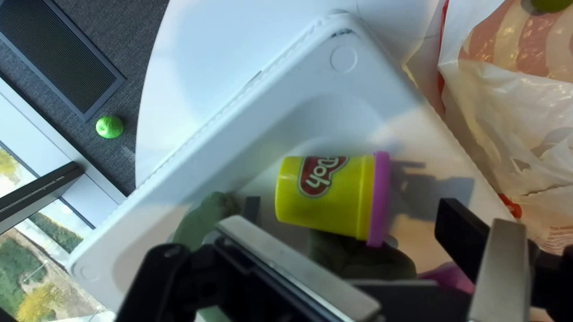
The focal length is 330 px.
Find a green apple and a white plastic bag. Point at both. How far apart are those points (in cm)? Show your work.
Green apple: pixel (109, 127), depth ~ 115.6 cm
White plastic bag: pixel (514, 124), depth ~ 24.5 cm
Gap in the image plane ~ 80.1 cm
Depth gap = 115.6 - 24.5 = 91.1 cm
Straight-line distance = sqrt(gap in the image plane**2 + depth gap**2) = sqrt(80.1**2 + 91.1**2) = 121.3 cm
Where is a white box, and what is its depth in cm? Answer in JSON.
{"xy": [313, 80], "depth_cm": 17.4}
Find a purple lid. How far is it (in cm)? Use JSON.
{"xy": [381, 199], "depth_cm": 15.5}
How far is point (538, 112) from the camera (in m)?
0.236
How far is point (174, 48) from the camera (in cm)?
34.1
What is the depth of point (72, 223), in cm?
140.1
